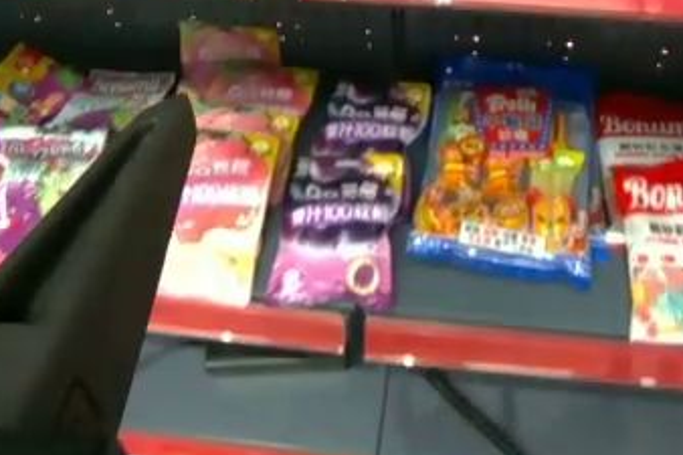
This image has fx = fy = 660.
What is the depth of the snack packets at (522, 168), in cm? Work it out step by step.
True size ~ 16.0 cm
Edge pixels: (427, 153), (599, 181)
Size in pixels = sqrt((599 - 427)**2 + (181 - 153)**2) = 174 px
Distance = focal length * true size / size in pixels = 660 * 16.0 / 174 = 60.7 cm
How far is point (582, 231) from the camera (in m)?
0.57
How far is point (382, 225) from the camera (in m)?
0.59
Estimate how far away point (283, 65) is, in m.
0.73
